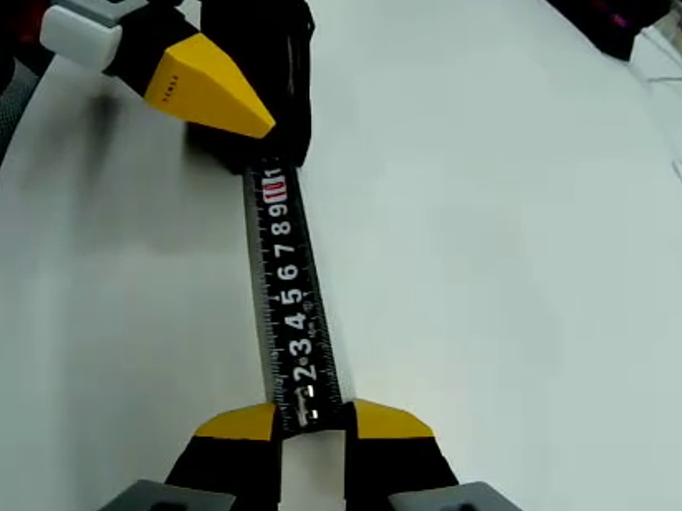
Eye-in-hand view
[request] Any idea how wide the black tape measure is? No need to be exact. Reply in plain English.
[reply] 2 cm, roughly.
